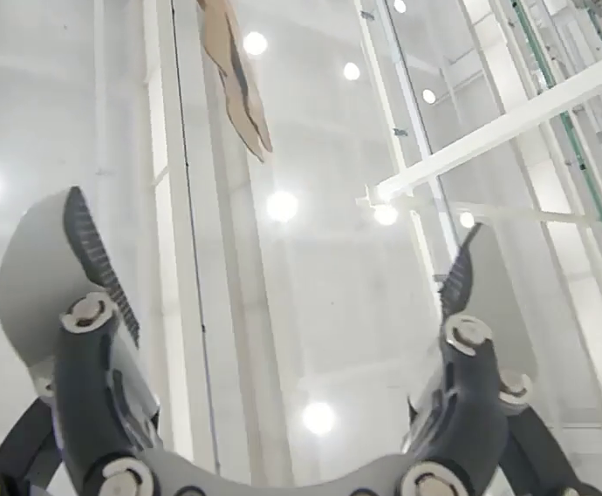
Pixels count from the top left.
1. Work out which of pixel (598, 168) and pixel (110, 12) is closer to the camera.
Pixel (110, 12)
2. Work out which of pixel (583, 441) and pixel (211, 314) is closer to the camera.
Pixel (211, 314)
3. Work out which of pixel (575, 227) and pixel (125, 154) is closer to the camera.
Pixel (125, 154)
